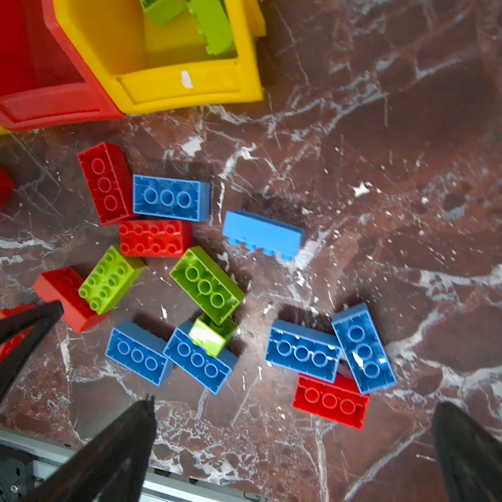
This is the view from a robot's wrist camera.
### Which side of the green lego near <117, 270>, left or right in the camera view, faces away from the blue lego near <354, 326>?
left

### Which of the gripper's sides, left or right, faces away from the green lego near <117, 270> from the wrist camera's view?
right

